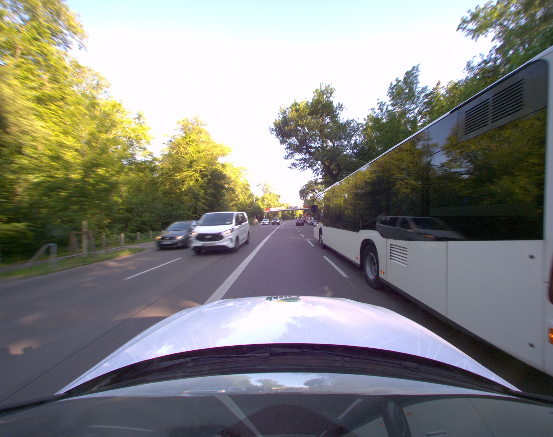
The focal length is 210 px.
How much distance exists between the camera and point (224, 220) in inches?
473

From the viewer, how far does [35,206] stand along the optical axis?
32.6ft

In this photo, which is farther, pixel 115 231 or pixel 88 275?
pixel 115 231

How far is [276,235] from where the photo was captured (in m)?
18.9

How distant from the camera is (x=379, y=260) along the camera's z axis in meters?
4.28

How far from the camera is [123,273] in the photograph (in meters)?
6.18

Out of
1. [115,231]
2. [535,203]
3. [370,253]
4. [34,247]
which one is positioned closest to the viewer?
[535,203]

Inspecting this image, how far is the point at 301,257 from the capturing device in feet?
26.9

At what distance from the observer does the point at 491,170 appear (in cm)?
200

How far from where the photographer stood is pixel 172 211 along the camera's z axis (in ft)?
75.8

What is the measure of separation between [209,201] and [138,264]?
982 inches

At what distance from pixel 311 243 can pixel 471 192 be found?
10359mm

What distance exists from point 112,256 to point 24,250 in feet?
14.6

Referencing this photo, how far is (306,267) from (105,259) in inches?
333

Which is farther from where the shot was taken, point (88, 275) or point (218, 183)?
point (218, 183)

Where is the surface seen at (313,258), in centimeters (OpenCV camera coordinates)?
(130, 156, 803)

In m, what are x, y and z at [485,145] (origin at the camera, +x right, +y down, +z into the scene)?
(3.31, -1.15, 3.34)

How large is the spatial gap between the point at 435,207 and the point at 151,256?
10406 millimetres

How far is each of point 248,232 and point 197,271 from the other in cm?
679

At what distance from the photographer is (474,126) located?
2.08 meters

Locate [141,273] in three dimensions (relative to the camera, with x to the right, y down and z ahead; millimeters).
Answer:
(-4076, 1639, 6088)

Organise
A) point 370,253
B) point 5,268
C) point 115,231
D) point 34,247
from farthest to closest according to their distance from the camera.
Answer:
point 115,231 > point 34,247 > point 5,268 > point 370,253

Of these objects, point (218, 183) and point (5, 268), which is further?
point (218, 183)
